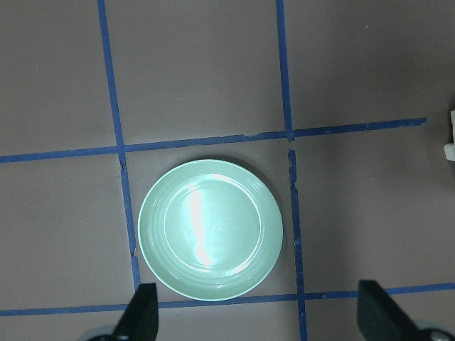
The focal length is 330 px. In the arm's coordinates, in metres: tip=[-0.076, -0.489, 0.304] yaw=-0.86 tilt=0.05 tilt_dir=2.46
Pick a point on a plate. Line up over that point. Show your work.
Plate: pixel (210, 224)
Going straight down, the gripper lands at: (249, 187)
Offset right in the picture ~ -0.057 m
Offset up in the picture ~ -0.055 m
Picture right, in the arm's axes = (cos(yaw), sin(yaw)) = (cos(-0.86), sin(-0.86)) = (0.652, -0.758)
Picture up, in the arm's axes = (-sin(yaw), cos(yaw)) = (0.758, 0.652)
Move = offset right * picture right + offset up * picture up = -0.057 * (0.652, -0.758) + (-0.055) * (0.758, 0.652) = (-0.079, 0.007) m
New position = tip + move = (-0.076, -0.489) + (-0.079, 0.007) = (-0.155, -0.482) m
Distance to move = sqrt((-0.079)**2 + 0.007**2) = 0.079 m
Lined up before moving (within 0.02 m)? 0.079 >= 0.02, so no
